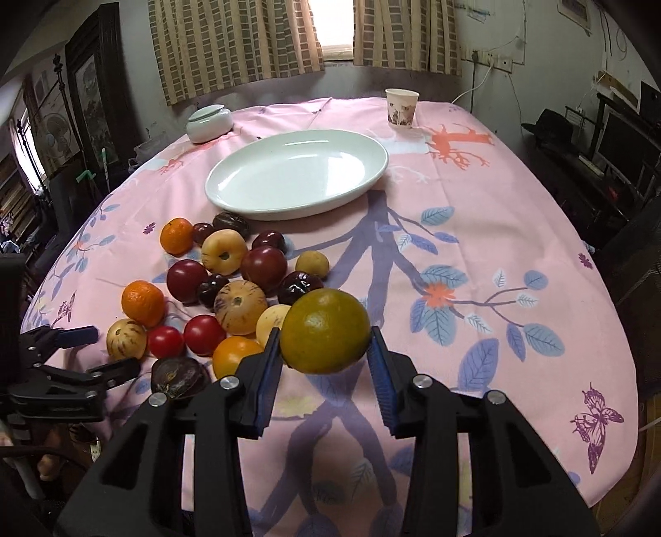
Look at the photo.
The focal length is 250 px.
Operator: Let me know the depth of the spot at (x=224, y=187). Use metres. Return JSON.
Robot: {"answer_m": 0.337}
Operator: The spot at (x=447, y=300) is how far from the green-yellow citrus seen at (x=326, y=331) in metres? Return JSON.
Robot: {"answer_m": 0.137}
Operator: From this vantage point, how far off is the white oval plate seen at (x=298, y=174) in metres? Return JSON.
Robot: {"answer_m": 0.352}
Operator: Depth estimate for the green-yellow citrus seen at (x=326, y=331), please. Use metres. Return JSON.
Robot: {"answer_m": 0.097}
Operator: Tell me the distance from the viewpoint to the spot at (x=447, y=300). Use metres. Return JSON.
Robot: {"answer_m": 0.191}
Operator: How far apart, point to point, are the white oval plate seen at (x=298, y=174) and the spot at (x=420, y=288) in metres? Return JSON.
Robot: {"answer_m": 0.246}
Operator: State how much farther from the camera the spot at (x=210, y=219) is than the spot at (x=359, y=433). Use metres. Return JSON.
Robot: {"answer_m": 0.192}
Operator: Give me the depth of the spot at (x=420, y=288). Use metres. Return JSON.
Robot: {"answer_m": 0.205}
